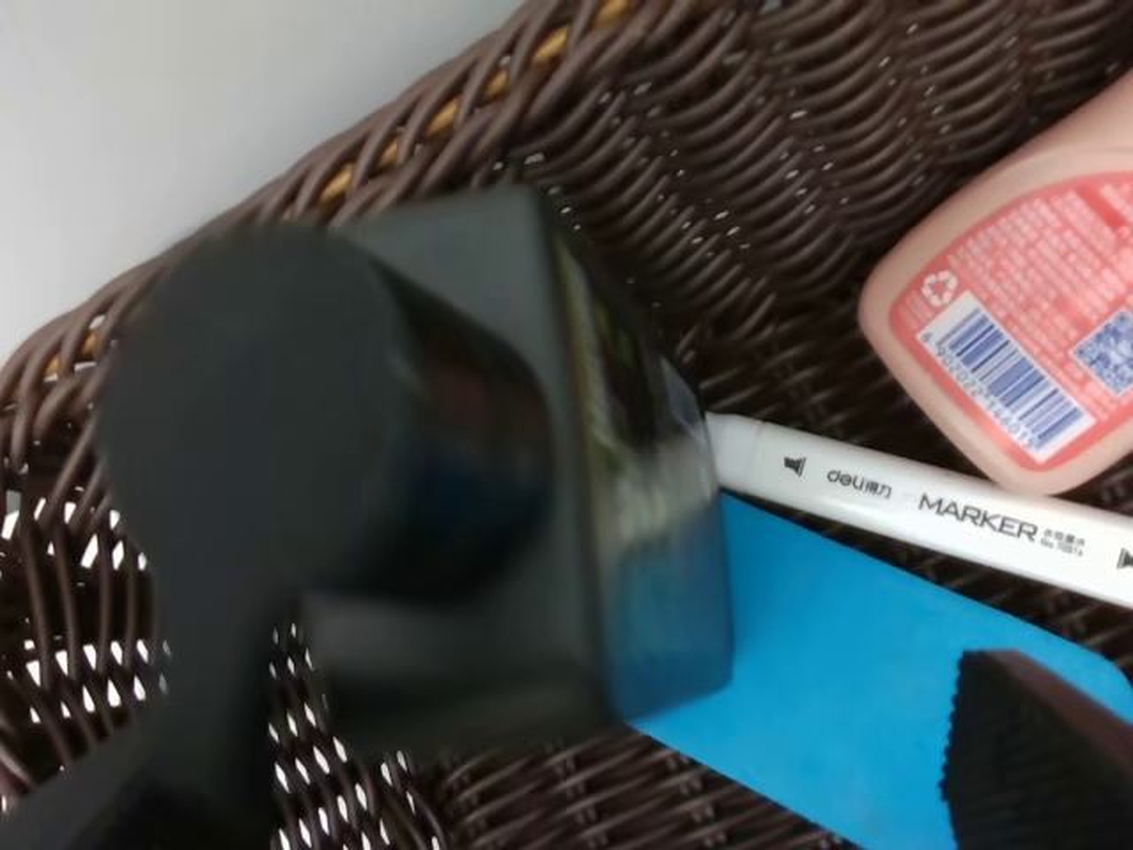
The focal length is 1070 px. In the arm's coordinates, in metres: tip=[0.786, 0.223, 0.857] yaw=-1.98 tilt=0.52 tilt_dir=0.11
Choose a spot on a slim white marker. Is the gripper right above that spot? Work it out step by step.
Slim white marker: at (921, 510)
Going straight down, the gripper lands at: (605, 694)
Offset right in the image ≈ 0.039 m
Offset up in the image ≈ 0.019 m
Image right, in the arm's axes = (cos(yaw), sin(yaw)) = (cos(-1.98), sin(-1.98)) = (-0.398, -0.917)
Image up, in the arm's axes = (-sin(yaw), cos(yaw)) = (0.917, -0.398)
Move = offset right * image right + offset up * image up = 0.039 * (-0.398, -0.917) + 0.019 * (0.917, -0.398) = (0.002, -0.043) m
Target = tip + move = (0.786, 0.223) + (0.002, -0.043) = (0.788, 0.180) m
Length of the move = sqrt(0.002^2 + (-0.043)^2) = 0.043 m
Lined up (within 0.02 m)? 0.043 >= 0.02, so no
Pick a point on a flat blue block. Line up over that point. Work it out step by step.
Flat blue block: at (850, 680)
Going straight down, the gripper lands at: (605, 694)
Offset right in the image ≈ 0.025 m
Offset up in the image ≈ -0.013 m
Image right, in the arm's axes = (cos(yaw), sin(yaw)) = (cos(-1.98), sin(-1.98)) = (-0.398, -0.917)
Image up, in the arm's axes = (-sin(yaw), cos(yaw)) = (0.917, -0.398)
Move = offset right * image right + offset up * image up = 0.025 * (-0.398, -0.917) + (-0.013) * (0.917, -0.398) = (-0.022, -0.018) m
Target = tip + move = (0.786, 0.223) + (-0.022, -0.018) = (0.764, 0.205) m
Length of the move = sqrt((-0.022)^2 + (-0.018)^2) = 0.028 m
Lined up already (within 0.02 m)? 0.028 >= 0.02, so no
